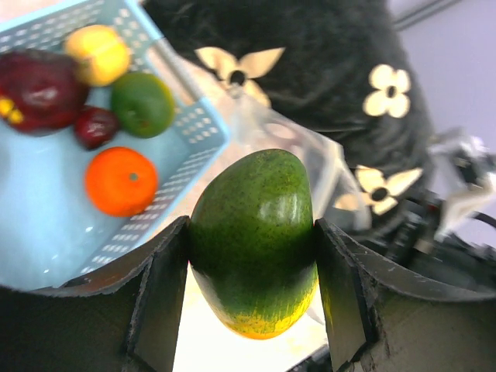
How far is the orange toy fruit at column 121, row 178 to the light-blue basket at column 57, row 238 in metres? Tell me briefly.
Best guess: 0.092 metres.

What is the longest measurement of the green fruit at column 252, row 257 in metres? Tell me briefly.
Roughly 0.081 metres.

Can you estimate how wide the orange toy fruit at column 121, row 178 actually is in metres? Tell me briefly.
Somewhere near 0.073 metres.

How much distance separates the camera from the red fruit at column 97, row 124 in metres? Answer in a sentence.
The camera is 0.318 metres from the red fruit at column 97, row 124.

between the orange toy fruit at column 121, row 178 and the green fruit at column 252, row 257 which is further from camera
Answer in a sentence.
The orange toy fruit lies farther out.

What does the green fruit at column 252, row 257 measure across in metres? Tell me briefly.
Maybe 0.053 metres.

How far is the red fruit at column 97, row 124 located from the green fruit at column 252, row 257 in metres? Tell me briefly.
Close to 0.276 metres.

